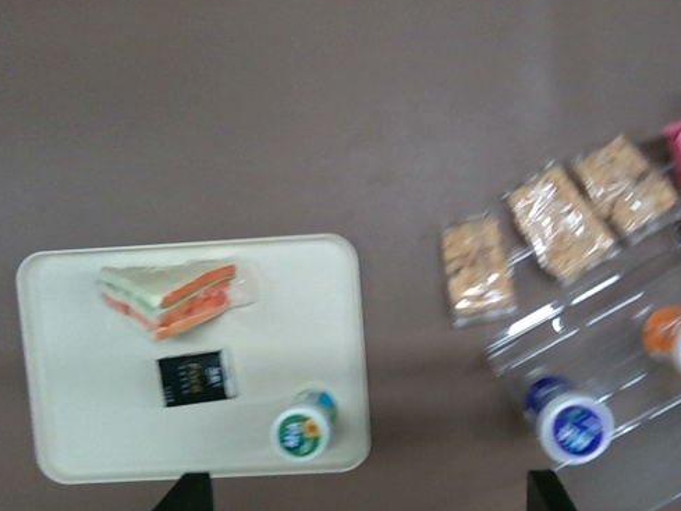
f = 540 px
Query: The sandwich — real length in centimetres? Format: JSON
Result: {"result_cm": 13}
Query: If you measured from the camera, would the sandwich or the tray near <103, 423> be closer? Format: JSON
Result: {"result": "sandwich"}
